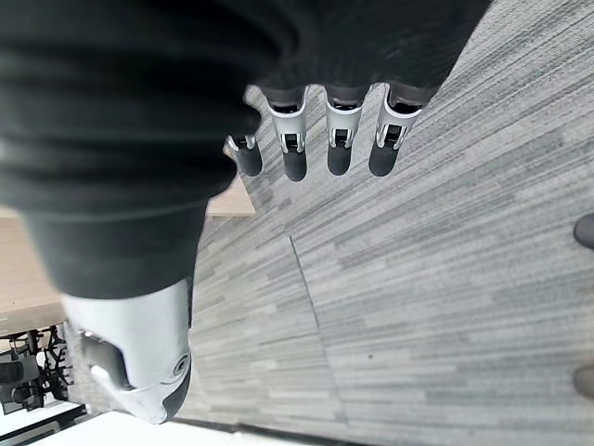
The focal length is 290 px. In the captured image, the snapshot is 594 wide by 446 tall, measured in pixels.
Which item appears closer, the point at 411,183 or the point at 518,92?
the point at 518,92

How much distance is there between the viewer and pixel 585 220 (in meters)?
0.460

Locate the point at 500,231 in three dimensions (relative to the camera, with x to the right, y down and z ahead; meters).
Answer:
(0.403, -0.012, 0.543)

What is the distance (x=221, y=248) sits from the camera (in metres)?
1.236

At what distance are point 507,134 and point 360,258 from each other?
39.3cm

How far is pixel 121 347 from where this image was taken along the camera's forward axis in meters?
0.064

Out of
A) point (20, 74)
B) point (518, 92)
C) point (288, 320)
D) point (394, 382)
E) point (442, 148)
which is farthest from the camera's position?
point (288, 320)

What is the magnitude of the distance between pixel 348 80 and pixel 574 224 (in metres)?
0.599

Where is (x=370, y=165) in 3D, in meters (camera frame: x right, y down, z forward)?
(0.055, -0.046, 0.185)

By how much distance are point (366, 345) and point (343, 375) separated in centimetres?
13.7

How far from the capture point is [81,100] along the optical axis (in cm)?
4.1

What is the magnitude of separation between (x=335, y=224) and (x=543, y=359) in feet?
1.643

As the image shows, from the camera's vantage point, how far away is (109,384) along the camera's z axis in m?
0.076

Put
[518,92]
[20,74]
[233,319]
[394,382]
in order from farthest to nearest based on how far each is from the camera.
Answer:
[233,319] > [394,382] > [518,92] > [20,74]

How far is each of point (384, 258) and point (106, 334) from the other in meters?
0.711

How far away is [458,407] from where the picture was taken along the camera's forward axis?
638 millimetres

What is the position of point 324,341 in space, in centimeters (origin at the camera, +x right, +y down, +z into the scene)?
(12.4, 31.2, 88.3)

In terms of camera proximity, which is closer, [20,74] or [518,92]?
[20,74]

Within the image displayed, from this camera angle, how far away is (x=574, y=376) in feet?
1.624

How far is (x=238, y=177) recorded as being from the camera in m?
1.020

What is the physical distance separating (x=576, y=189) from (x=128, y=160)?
64.8cm

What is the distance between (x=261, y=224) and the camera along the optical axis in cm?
103.0

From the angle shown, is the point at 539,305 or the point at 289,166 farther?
the point at 539,305
